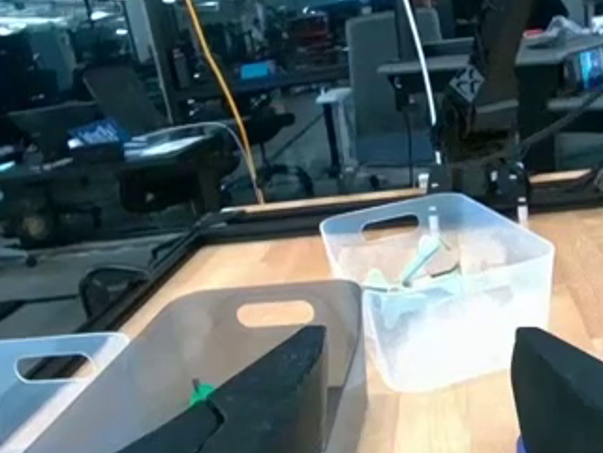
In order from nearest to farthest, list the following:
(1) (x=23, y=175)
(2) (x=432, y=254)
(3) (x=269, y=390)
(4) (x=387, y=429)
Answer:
(3) (x=269, y=390), (4) (x=387, y=429), (2) (x=432, y=254), (1) (x=23, y=175)

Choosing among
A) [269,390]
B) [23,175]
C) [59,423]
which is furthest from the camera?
[23,175]

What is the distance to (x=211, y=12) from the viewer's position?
357.4 centimetres

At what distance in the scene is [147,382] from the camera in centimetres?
41.3

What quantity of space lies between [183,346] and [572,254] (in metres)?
0.410

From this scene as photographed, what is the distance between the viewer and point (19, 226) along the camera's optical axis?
4000 millimetres

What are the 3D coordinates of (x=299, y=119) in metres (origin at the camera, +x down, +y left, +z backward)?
(-0.600, 0.002, -3.472)

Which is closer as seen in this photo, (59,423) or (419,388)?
(59,423)

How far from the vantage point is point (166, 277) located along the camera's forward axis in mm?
753

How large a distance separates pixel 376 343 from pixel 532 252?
5.50 inches

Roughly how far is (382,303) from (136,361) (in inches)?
6.52

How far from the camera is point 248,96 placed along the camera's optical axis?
11.360 ft

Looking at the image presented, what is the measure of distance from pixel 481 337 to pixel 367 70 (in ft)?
6.363

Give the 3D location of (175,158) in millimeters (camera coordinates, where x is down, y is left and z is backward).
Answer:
(-237, 438, -2214)

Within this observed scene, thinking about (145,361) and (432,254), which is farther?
(432,254)

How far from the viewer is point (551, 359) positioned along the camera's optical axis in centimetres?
8.6

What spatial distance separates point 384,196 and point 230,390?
821mm

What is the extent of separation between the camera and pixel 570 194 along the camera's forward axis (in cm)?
75.0

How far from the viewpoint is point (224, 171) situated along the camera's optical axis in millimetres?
2479

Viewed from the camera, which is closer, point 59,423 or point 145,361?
point 59,423

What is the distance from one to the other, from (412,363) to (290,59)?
11.046ft

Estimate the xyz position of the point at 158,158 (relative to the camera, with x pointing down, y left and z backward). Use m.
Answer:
(-0.232, 0.488, -2.177)

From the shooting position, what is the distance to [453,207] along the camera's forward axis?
607 millimetres
